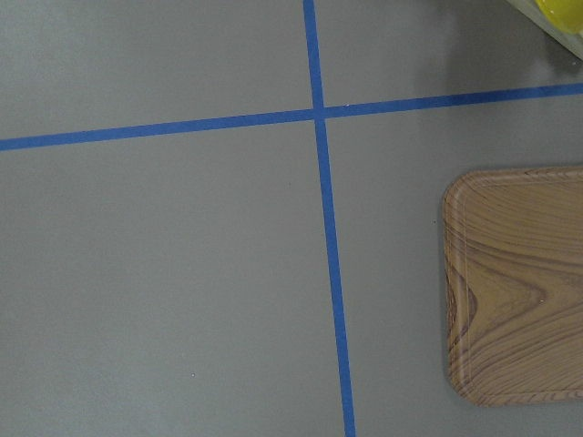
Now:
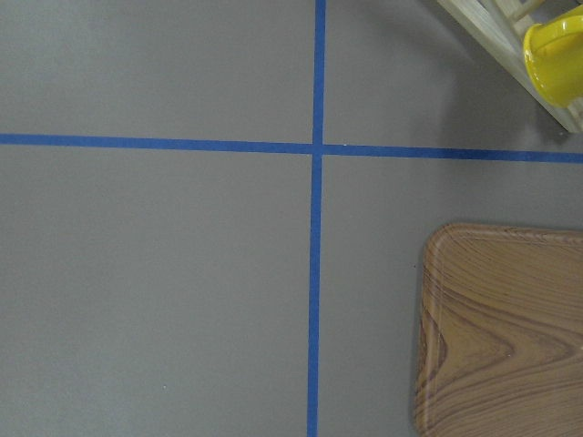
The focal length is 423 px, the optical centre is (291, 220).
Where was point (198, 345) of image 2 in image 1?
[223, 330]
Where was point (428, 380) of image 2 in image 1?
[460, 335]
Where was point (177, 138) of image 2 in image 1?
[171, 121]
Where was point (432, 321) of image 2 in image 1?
[458, 276]
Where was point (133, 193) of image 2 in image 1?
[135, 184]
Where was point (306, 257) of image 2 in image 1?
[321, 227]
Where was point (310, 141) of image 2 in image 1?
[310, 106]
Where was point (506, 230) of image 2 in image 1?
[525, 173]
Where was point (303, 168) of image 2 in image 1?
[307, 136]
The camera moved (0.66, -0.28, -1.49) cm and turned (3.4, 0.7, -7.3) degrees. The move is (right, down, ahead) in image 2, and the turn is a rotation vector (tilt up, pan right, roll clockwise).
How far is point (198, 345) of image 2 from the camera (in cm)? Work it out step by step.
In image 1: (223, 330)
Lens distortion: small
Without the rotation = (223, 330) rotated by (-3.4, -0.7, 7.3) degrees = (201, 347)
Disparity in x = 201 - 198 = 3 px, too small to triangulate
Estimated depth ≈ 40.6 cm
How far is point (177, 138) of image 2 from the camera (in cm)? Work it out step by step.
In image 1: (171, 121)
Lens distortion: small
Without the rotation = (171, 121) rotated by (-3.4, -0.7, 7.3) degrees = (179, 132)
Disparity in y = 132 - 138 = -6 px, too small to triangulate
Estimated depth ≈ 40.7 cm
